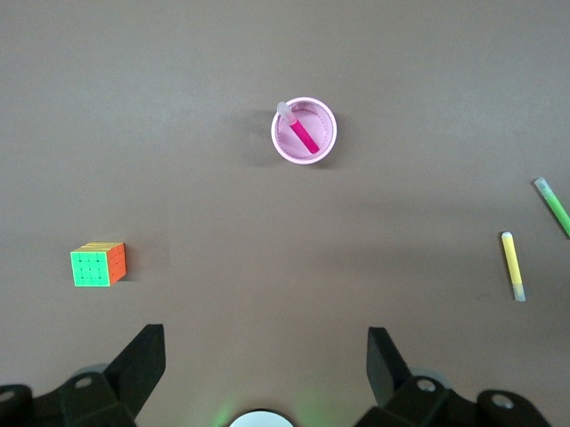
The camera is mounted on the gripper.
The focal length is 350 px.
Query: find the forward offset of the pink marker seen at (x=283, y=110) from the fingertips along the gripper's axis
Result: Roughly 12.0 in ahead of the tips.
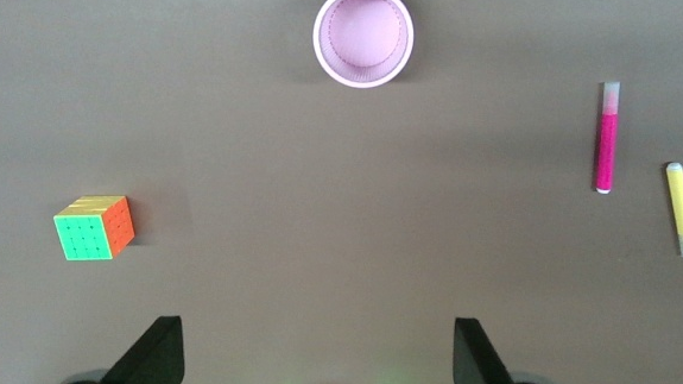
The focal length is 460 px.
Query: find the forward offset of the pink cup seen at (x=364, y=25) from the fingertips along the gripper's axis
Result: Roughly 13.6 in ahead of the tips.
